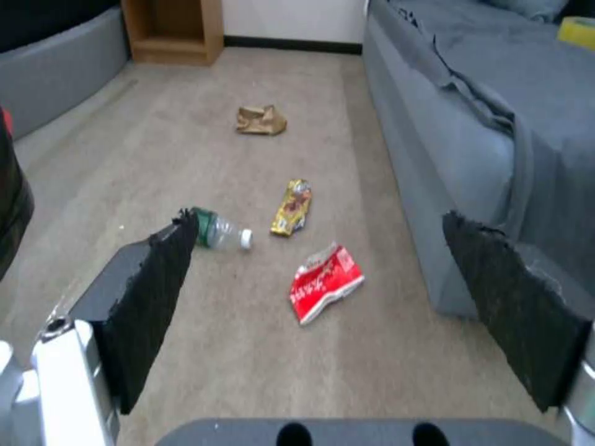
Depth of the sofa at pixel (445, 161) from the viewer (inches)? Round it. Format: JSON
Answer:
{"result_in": 21}
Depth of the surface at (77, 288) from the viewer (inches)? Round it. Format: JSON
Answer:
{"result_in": 24}
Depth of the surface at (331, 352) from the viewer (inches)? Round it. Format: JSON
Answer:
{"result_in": 22}
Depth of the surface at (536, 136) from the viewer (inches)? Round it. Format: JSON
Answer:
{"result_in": 16}
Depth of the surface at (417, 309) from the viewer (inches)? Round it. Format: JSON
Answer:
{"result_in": 25}
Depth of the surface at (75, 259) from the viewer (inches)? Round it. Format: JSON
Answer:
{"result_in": 26}
